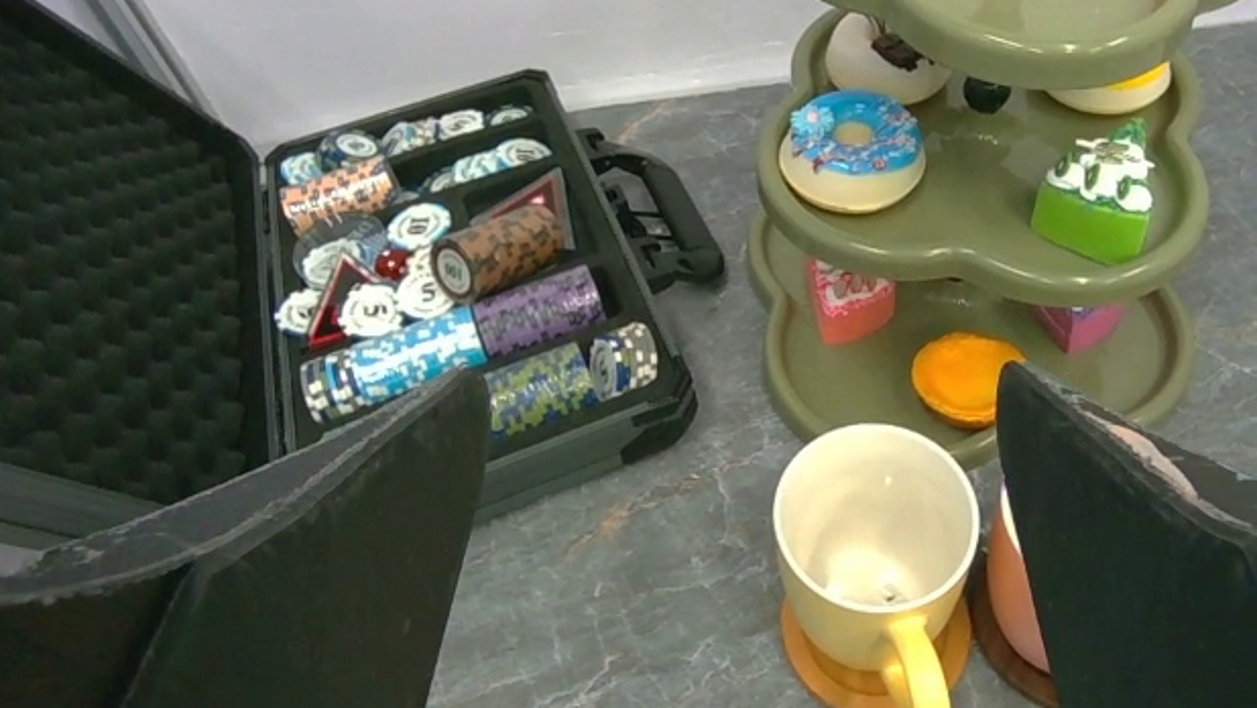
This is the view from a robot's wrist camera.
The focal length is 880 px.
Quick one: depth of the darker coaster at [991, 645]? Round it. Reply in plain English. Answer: The depth is 40 cm.
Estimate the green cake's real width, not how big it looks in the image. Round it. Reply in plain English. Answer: Approximately 4 cm.
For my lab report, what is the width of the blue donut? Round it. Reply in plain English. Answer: Around 6 cm, I'd say.
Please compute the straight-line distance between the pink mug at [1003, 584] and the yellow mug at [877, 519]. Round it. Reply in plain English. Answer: Best guess: 6 cm.
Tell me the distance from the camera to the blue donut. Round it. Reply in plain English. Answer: It's 42 cm away.
